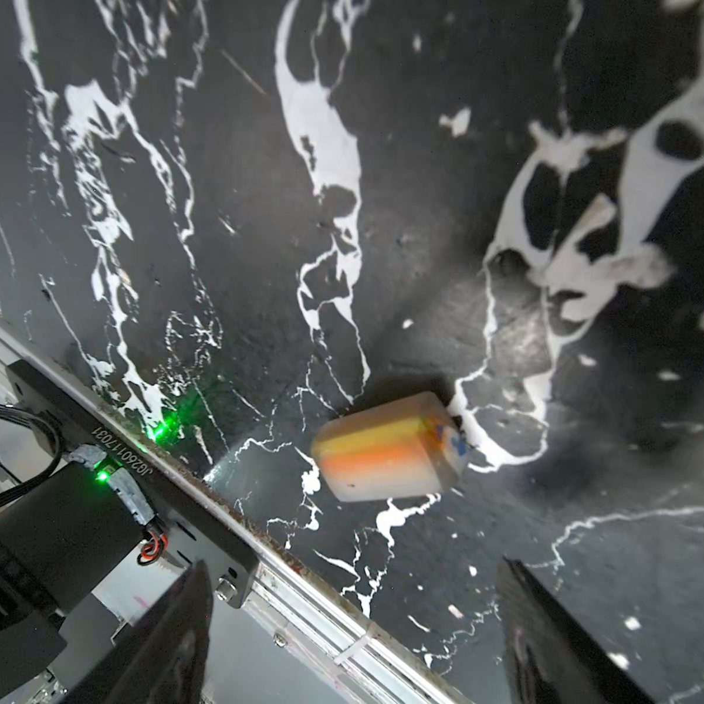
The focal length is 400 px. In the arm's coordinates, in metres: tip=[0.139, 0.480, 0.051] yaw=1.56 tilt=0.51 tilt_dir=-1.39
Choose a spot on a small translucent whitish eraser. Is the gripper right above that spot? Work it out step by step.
Small translucent whitish eraser: at (392, 450)
Where the gripper would land: (417, 476)
Gap right in the picture ≈ -0.002 m
Gap up in the picture ≈ 0.022 m
Picture right, in the arm's axes = (cos(yaw), sin(yaw)) = (cos(1.56), sin(1.56)) = (0.011, 1.000)
Picture up, in the arm's axes = (-sin(yaw), cos(yaw)) = (-1.000, 0.011)
Move = gap right * picture right + gap up * picture up = -0.002 * (0.011, 1.000) + 0.022 * (-1.000, 0.011) = (-0.022, -0.002) m
Target = tip + move = (0.139, 0.480) + (-0.022, -0.002) = (0.117, 0.478) m
Length of the move = sqrt((-0.022)^2 + (-0.002)^2) = 0.022 m
Lined up (within 0.02 m)? 0.022 >= 0.02, so no
